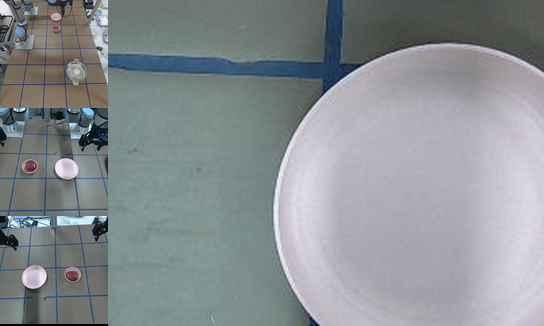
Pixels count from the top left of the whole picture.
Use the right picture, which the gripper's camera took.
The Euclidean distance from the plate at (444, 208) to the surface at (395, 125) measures 0.061 metres.
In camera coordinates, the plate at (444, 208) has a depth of 0.476 metres.
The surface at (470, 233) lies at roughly 0.479 metres from the camera.
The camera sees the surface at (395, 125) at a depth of 0.463 metres.
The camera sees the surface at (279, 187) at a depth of 0.443 metres.
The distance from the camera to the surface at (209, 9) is 0.451 metres.
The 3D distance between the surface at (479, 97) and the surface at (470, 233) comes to 0.085 metres.
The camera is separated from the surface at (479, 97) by 0.460 metres.
